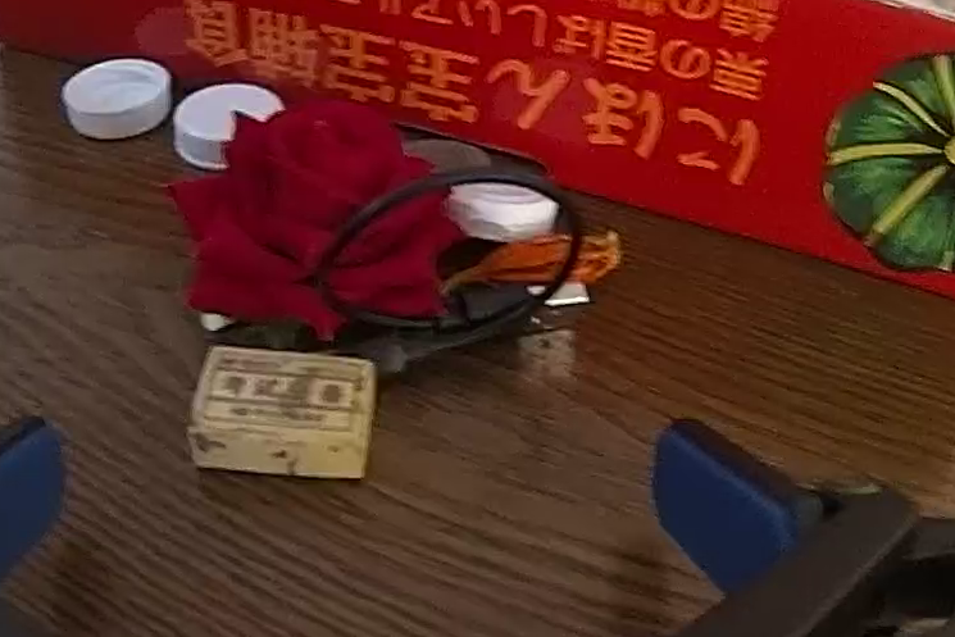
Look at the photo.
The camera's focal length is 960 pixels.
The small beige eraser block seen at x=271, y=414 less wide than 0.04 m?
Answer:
Yes
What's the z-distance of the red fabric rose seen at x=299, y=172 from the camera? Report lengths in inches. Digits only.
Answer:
7.2
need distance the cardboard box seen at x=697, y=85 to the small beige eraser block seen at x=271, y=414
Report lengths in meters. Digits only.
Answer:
0.117
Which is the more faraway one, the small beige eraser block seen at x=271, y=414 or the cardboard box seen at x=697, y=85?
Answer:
cardboard box
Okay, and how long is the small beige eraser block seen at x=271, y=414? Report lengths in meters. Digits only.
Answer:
0.032
